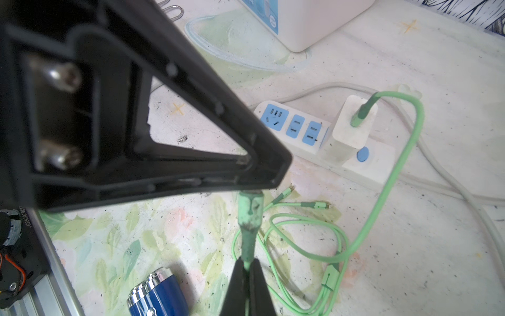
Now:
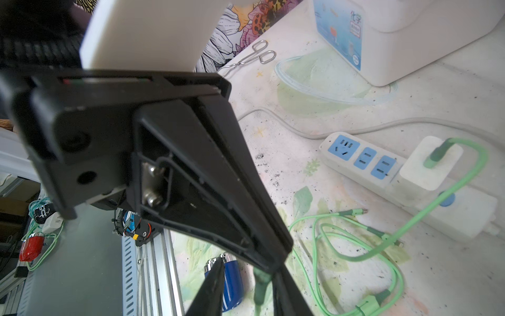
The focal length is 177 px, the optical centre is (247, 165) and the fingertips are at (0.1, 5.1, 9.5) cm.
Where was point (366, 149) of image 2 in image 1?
[295, 117]
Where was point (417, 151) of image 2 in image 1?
[344, 112]
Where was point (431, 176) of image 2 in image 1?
[358, 134]
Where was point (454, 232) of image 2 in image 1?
[370, 182]
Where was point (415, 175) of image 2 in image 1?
[345, 136]
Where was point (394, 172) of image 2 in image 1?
[322, 137]
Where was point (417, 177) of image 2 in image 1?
[347, 137]
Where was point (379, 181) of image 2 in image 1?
[310, 148]
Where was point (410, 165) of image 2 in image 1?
[340, 126]
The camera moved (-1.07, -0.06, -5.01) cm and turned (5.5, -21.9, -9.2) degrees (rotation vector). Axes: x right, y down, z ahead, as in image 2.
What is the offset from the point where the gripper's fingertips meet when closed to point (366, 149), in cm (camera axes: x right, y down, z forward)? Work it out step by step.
Match in image 1: (295, 117)
Lens distortion: small
With the camera's turn undone = (295, 117) rotated by (-5.5, 21.9, 9.2) degrees = (386, 143)
Parallax in x = 386 − 366 = 20 px
Pixels from centre = 386 − 247 = 139 px
Depth = (focal length × move right − pixels from centre × move ahead) / parallax = (177 × (-1.07) − 139 × (-5.01)) / 20 = (-189.39 − (-696.39)) / 20 = 507 / 20 = 25.4 cm
Right of the camera ≈ 17.0 cm
Down from the camera ≈ -2.0 cm
From the fingertips = (right, down, depth) − fingertips = (17.0, -2.0, 25.4) − (0.1, 5.1, 9.5) = (16.9, -7.1, 15.9) cm
Between the fingers? no
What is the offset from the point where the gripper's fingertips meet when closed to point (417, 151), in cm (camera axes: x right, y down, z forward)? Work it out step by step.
Match in image 1: (344, 112)
Lens distortion: small
With the camera's turn undone = (344, 112) rotated by (-5.5, 21.9, 9.2) degrees = (468, 142)
Parallax in x = 468 − 417 = 51 px
Pixels from centre = 468 − 247 = 221 px
Depth = (focal length × move right − pixels from centre × move ahead) / parallax = (177 × (-1.07) − 221 × (-5.01)) / 51 = (-189.39 − (-1107.21)) / 51 = 917.82 / 51 = 18.0 cm
Right of the camera = (x − centre x) × depth / focal length = (417 − 247) × 18.0 / 177 = 17.3 cm
Down from the camera = (y − centre y) × depth / focal length = (151 − 165) × 18.0 / 177 = -1.4 cm
From the fingertips = (right, down, depth) − fingertips = (17.3, -1.4, 18.0) − (0.1, 5.1, 9.5) = (17.2, -6.5, 8.5) cm
Between the fingers? no
